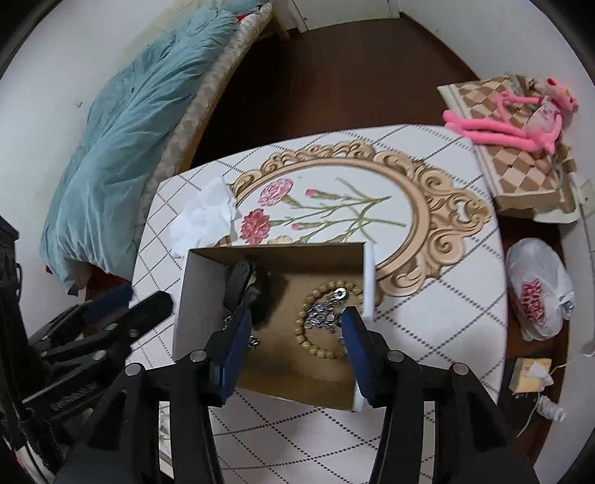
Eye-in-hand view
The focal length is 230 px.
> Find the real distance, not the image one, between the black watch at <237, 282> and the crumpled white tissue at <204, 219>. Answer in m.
0.151 meters
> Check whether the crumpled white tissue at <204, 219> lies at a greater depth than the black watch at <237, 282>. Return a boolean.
true
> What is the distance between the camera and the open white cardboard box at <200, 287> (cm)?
22.9 centimeters
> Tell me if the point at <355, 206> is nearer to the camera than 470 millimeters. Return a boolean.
true
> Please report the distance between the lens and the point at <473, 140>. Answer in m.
0.400 meters
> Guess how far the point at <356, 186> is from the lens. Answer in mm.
244 millimeters
